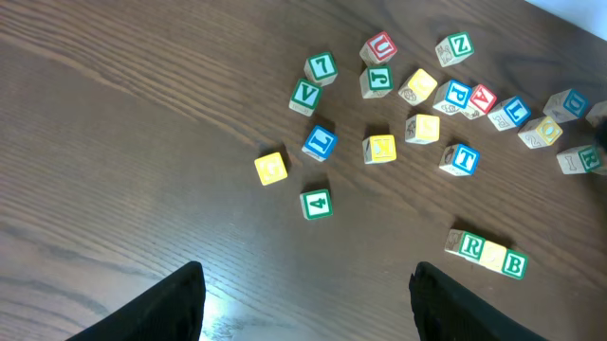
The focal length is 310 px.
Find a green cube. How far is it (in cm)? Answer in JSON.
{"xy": [317, 207], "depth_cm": 35.1}
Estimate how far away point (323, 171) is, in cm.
38.6
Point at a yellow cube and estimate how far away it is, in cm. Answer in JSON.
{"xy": [268, 164], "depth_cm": 34.8}
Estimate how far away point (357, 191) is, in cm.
38.9
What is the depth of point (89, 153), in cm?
35.3
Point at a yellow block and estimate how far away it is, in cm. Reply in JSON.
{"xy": [494, 251], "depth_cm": 37.3}
